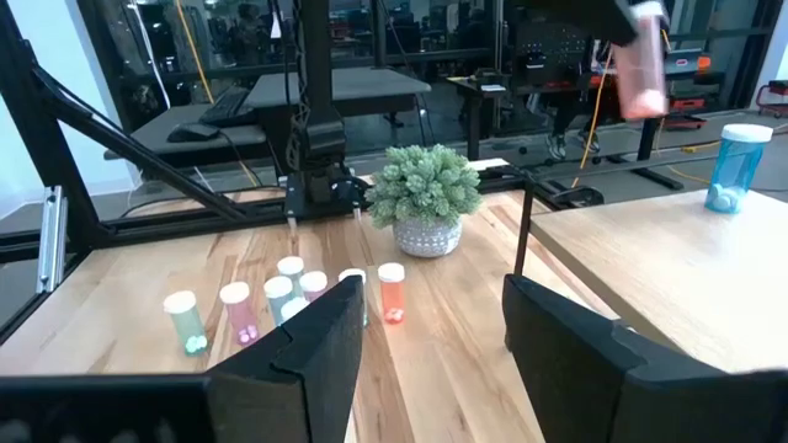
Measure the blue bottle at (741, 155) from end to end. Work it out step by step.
Actual size ≈ 6.7 cm
Endpoints: (727, 212), (749, 124)
Apparent size = √((749 - 727)² + (212 - 124)²) = 91 px
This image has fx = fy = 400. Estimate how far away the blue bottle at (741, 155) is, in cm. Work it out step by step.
Distance = focal length × actual size / apparent size = 400 × 6.7 / 91 = 29.5 cm
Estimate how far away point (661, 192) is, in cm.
265.0
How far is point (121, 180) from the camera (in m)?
2.666
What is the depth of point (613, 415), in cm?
6.1
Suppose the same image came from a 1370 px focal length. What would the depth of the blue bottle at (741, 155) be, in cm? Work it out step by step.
Distance = focal length × actual size / apparent size = 1370 × 6.7 / 91 = 100.9 cm
